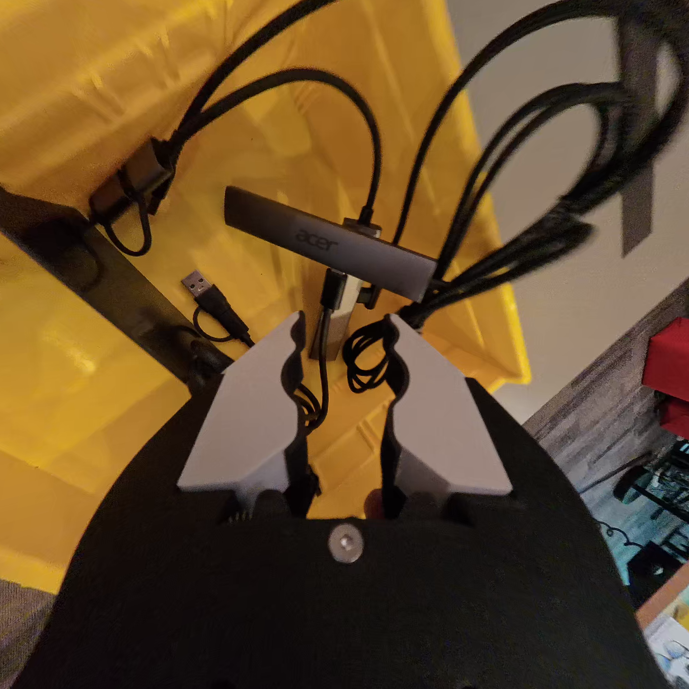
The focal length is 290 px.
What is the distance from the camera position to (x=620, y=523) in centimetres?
297.8

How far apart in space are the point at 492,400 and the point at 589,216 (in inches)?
12.40

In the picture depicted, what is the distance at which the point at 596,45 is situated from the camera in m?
0.22

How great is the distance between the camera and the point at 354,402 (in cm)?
21.7

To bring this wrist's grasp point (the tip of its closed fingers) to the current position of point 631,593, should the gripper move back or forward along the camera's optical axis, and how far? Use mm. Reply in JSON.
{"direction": "forward", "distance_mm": 790}

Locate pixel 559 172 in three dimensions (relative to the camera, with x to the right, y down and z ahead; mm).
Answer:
(188, -151, 252)

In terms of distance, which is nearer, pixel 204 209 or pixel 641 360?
pixel 204 209

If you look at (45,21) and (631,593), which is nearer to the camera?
(45,21)

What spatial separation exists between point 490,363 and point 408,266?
9.6 centimetres

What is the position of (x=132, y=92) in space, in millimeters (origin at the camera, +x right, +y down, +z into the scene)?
(-71, -85, 97)

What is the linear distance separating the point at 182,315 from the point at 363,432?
0.451 feet

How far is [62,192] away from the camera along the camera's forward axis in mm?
123

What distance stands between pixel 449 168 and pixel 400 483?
0.395 feet

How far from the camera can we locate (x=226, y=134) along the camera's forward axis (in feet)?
0.52

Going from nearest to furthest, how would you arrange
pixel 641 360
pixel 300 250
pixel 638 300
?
pixel 300 250 → pixel 638 300 → pixel 641 360

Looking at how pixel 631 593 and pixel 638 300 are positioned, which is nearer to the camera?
pixel 638 300

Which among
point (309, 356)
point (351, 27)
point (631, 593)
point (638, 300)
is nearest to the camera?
point (351, 27)

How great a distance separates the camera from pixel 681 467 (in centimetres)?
270.1

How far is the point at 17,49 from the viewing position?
2.58 inches

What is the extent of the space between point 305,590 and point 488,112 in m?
0.29

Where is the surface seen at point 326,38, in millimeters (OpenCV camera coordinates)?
(-7, -127, 120)

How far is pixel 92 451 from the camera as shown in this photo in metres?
0.19

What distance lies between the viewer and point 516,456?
6.9 centimetres

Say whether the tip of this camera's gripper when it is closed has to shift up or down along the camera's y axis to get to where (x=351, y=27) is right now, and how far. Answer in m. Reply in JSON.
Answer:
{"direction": "up", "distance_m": 0.105}

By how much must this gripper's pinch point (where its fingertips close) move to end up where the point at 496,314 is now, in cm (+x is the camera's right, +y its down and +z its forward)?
(8.0, -0.1, 0.1)

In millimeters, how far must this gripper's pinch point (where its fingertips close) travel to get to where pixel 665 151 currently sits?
394

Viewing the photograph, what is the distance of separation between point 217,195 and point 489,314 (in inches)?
6.60
